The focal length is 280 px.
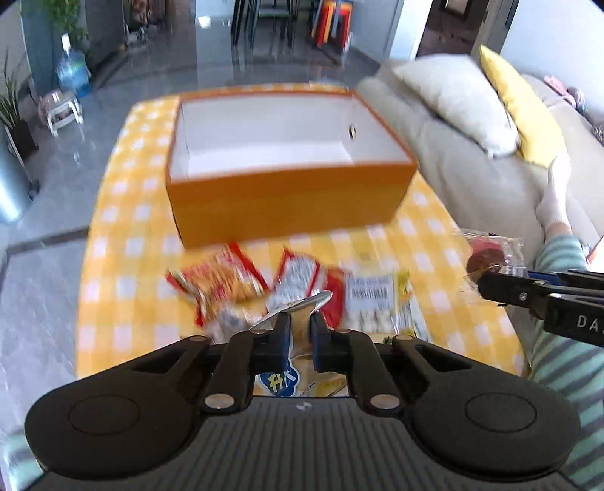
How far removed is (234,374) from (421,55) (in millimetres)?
3561

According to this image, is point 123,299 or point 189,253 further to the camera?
point 189,253

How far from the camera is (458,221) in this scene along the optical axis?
1.867ft

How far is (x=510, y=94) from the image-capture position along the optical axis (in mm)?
600

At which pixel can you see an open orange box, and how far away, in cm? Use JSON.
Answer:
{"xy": [291, 196], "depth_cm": 30.4}

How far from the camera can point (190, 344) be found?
0.292 feet

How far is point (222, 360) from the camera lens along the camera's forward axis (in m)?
0.078

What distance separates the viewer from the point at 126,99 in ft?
4.503

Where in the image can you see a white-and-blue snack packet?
(293,380)

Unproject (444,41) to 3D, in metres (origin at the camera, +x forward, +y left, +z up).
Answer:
(2.292, -1.655, 2.472)

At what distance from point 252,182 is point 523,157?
0.855m

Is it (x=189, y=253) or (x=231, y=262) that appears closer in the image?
(x=231, y=262)

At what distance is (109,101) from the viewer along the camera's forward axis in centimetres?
136.6

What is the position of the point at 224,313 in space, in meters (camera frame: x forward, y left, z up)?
(0.270, 0.079, -0.060)

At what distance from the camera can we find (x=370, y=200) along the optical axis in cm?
34.6

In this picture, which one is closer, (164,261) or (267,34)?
(164,261)

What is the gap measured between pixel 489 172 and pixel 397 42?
1.973m

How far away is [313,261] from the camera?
32.7 cm

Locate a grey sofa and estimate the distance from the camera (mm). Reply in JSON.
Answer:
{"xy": [472, 170], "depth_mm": 571}

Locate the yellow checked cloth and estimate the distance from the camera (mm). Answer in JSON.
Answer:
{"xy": [125, 264], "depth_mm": 307}

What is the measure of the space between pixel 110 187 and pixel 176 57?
2.415 meters
